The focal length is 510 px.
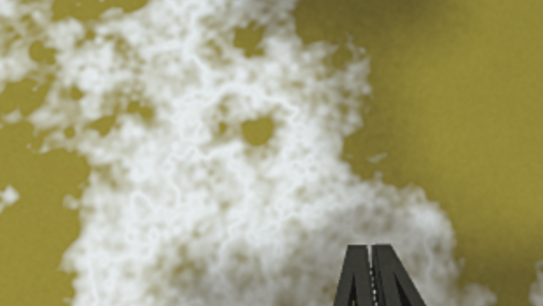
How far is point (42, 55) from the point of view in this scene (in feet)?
0.533

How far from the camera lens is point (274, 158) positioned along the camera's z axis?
0.507 ft

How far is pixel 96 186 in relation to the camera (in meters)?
0.156

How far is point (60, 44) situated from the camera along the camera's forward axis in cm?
16.3

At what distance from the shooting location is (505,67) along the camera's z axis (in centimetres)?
15.4

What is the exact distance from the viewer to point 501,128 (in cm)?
15.2

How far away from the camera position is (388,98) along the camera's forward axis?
0.508 feet

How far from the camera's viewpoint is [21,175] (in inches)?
6.21

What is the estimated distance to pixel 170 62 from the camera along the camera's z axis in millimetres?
160
